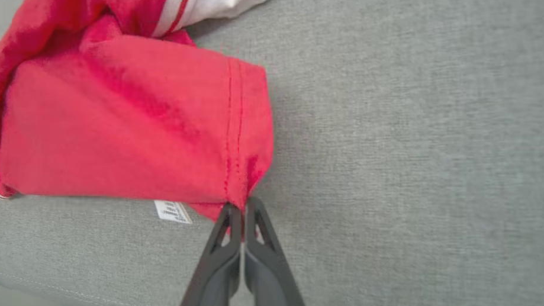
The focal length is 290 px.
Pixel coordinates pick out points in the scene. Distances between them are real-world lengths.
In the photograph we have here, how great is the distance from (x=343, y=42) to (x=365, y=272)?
0.121 m

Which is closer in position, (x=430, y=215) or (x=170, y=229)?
(x=430, y=215)

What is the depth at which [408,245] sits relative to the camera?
13.5cm

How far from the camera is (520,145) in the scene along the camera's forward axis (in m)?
0.136

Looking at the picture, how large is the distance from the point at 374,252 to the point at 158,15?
0.598ft

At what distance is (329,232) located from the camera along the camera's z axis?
0.481 ft

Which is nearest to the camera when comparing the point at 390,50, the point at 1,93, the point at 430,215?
the point at 430,215

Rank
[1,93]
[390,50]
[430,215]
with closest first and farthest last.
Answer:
[430,215] → [390,50] → [1,93]

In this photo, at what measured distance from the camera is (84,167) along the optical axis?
18.2cm

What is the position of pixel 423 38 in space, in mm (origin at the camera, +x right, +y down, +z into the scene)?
(76, -57, 161)

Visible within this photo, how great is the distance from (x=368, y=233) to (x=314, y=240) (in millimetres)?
26

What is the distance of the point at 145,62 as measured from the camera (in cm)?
16.4

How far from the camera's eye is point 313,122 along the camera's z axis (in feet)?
0.537

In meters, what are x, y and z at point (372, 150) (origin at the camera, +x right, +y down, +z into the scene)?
(0.049, -0.001, 0.152)

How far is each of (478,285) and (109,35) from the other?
0.233 meters

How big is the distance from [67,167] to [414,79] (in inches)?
8.61

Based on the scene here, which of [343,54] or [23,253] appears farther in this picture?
[23,253]

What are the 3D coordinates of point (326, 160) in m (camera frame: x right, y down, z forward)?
(0.028, 0.004, 0.157)

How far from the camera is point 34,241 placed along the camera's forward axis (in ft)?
0.692

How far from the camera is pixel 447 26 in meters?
0.159

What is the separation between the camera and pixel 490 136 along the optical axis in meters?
0.140

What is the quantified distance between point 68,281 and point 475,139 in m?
0.267

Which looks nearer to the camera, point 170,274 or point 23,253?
point 170,274
